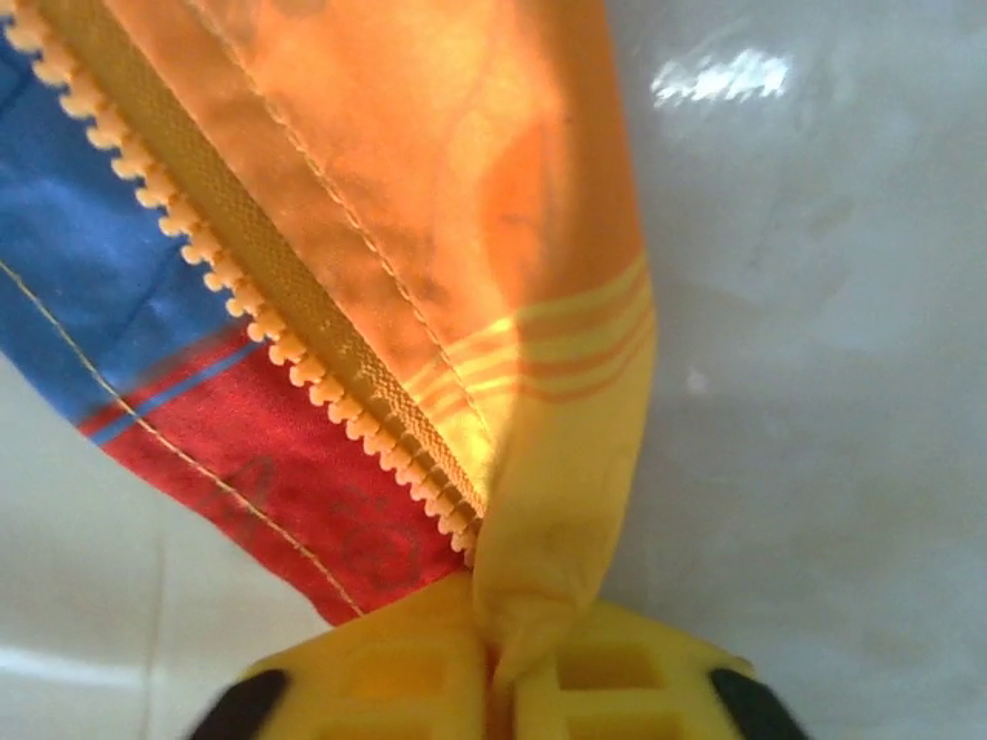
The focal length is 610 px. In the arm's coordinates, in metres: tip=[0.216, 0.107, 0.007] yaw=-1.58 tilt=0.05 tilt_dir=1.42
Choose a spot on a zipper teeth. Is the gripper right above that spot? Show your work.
Zipper teeth: pixel (293, 341)
Where the gripper would land: (498, 598)
Error right in the image ≈ -0.026 m
Error up in the image ≈ 0.044 m
Image right, in the arm's axes = (cos(yaw), sin(yaw)) = (cos(-1.58), sin(-1.58)) = (-0.009, -1.000)
Image up, in the arm's axes = (-sin(yaw), cos(yaw)) = (1.000, -0.009)
Move = error right × image right + error up × image up = -0.026 × (-0.009, -1.000) + 0.044 × (1.000, -0.009) = (0.044, 0.026) m
Goal = tip + move = (0.216, 0.107) + (0.044, 0.026) = (0.260, 0.133) m
Distance to move = √(0.044² + 0.026²) = 0.051 m
Lined up (within 0.02 m)? 0.051 ≥ 0.02, so no
